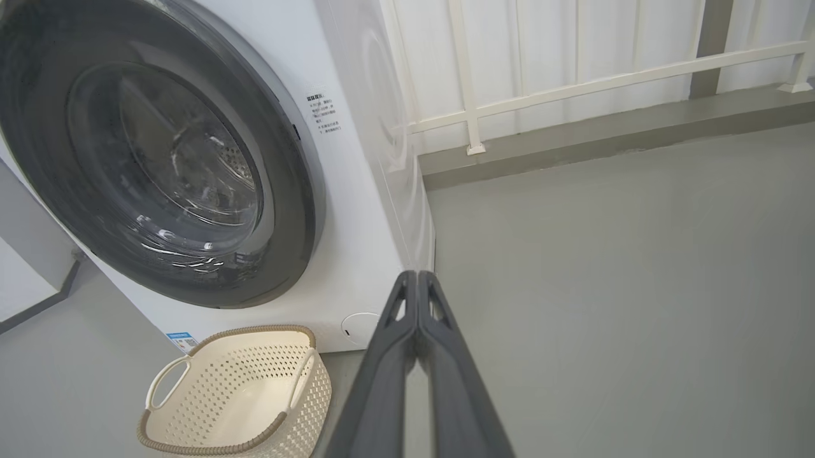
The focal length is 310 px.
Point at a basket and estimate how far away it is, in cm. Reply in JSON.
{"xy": [244, 404], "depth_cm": 60.3}
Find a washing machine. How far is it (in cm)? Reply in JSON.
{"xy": [205, 147], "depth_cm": 43.7}
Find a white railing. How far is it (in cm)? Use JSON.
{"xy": [587, 86], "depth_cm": 104.4}
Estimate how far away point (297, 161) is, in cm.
35.4
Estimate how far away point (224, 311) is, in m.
0.58
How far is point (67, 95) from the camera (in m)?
0.39
